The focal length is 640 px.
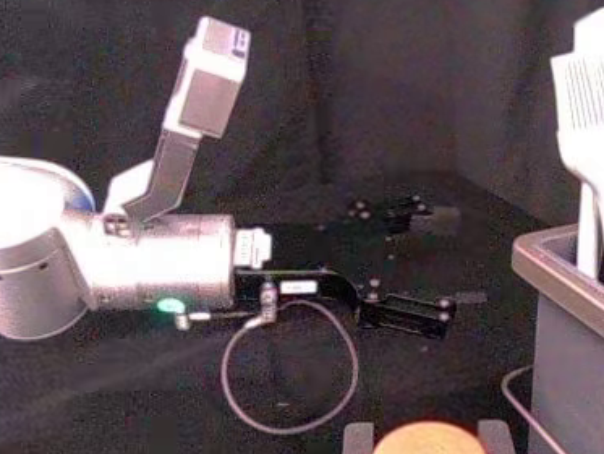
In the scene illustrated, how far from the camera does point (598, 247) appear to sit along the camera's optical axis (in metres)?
0.271

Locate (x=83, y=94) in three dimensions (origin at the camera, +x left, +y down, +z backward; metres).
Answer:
(0.250, -0.153, -0.767)

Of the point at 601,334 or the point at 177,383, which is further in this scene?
the point at 177,383

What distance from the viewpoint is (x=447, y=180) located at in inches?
32.83

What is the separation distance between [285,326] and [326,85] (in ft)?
1.245

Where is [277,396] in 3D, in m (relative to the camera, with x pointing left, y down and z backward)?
(0.016, 0.118, -0.452)

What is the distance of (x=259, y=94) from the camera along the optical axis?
2.559 feet

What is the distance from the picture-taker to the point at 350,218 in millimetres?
415

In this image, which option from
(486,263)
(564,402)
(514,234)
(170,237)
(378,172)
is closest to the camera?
(564,402)

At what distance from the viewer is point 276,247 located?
15.32 inches

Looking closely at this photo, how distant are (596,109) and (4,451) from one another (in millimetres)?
412

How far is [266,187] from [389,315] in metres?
0.483

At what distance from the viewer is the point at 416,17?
2.571 ft

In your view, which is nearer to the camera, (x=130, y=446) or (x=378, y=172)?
(x=130, y=446)

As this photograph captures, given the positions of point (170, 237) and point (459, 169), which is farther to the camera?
point (459, 169)

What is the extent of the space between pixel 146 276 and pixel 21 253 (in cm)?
6.4

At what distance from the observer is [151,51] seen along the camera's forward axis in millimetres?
752

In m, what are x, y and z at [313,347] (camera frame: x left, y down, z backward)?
(-0.010, 0.093, -0.500)

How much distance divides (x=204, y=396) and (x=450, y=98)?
54.6 cm

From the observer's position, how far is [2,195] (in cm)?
37.6

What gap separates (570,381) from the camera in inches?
10.73

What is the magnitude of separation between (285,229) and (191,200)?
17.61 inches

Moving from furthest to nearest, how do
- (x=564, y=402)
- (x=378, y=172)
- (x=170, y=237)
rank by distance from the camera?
(x=378, y=172)
(x=170, y=237)
(x=564, y=402)
